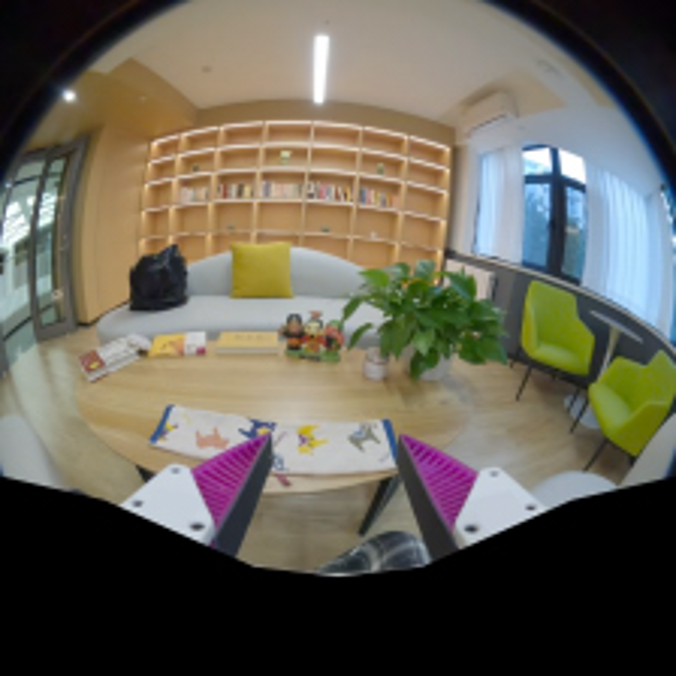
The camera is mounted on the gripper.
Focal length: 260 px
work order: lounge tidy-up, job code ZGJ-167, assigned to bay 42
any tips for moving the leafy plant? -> hold it by the pot, not the leaves
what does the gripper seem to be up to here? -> it looks like it's about to fold or straighten the patterned cloth.
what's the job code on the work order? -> ZGJ-167
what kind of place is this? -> it's a lounge or reading area with a sofa and a big wall of shelves.
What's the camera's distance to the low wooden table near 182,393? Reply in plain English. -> Its depth is about 0.6 m.
